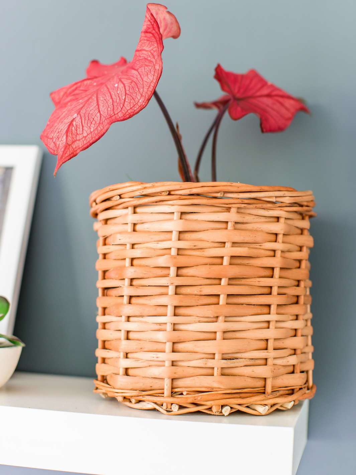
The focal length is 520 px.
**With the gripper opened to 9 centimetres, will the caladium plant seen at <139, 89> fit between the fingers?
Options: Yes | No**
No

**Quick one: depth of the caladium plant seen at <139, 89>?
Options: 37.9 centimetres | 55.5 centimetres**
37.9 centimetres

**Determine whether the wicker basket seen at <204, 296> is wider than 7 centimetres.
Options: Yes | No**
Yes

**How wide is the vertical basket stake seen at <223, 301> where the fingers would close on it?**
0.4 centimetres

